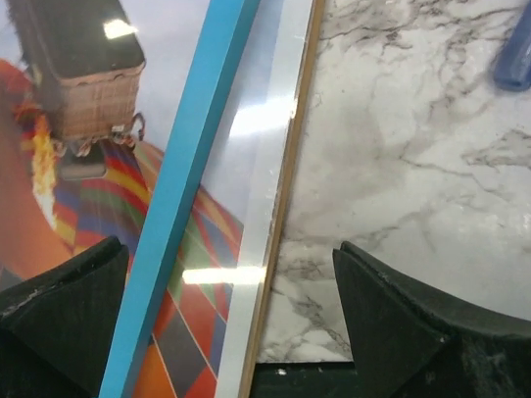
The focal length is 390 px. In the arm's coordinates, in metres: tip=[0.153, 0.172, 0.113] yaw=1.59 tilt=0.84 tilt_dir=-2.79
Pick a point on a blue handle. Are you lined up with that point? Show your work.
Blue handle: pixel (529, 47)
Where the gripper would land if it went straight down: (289, 218)
Error right in the image ≈ 0.121 m
Error up in the image ≈ 0.087 m
Image right, in the arm's axes = (cos(yaw), sin(yaw)) = (cos(1.59), sin(1.59)) = (-0.019, 1.000)
Image up, in the arm's axes = (-sin(yaw), cos(yaw)) = (-1.000, -0.019)
Move = error right · image right + error up · image up = 0.121 · (-0.019, 1.000) + 0.087 · (-1.000, -0.019) = (-0.089, 0.119) m
New position = tip + move = (0.153, 0.172) + (-0.089, 0.119) = (0.064, 0.291) m
Distance to move = √((-0.089)² + 0.119²) = 0.149 m
Lined up (within 0.02 m)? 0.149 ≥ 0.02, so no
